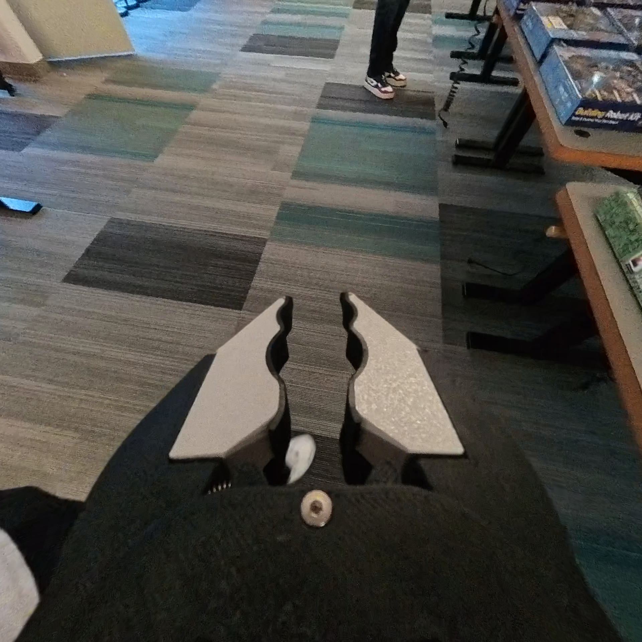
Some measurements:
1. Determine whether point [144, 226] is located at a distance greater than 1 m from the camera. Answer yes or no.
Yes.
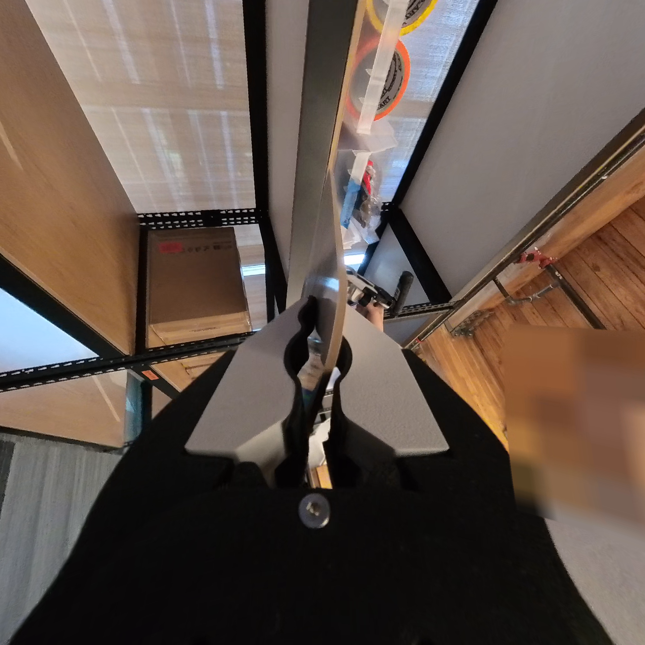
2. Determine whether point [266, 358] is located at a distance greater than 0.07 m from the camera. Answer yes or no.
Yes.
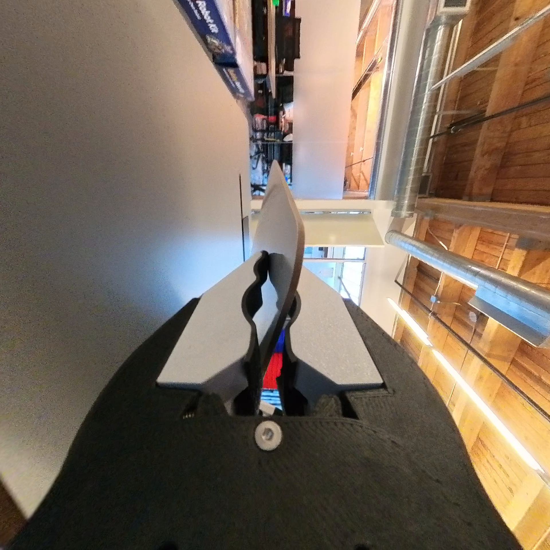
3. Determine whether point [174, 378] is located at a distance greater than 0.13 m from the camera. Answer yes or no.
No.
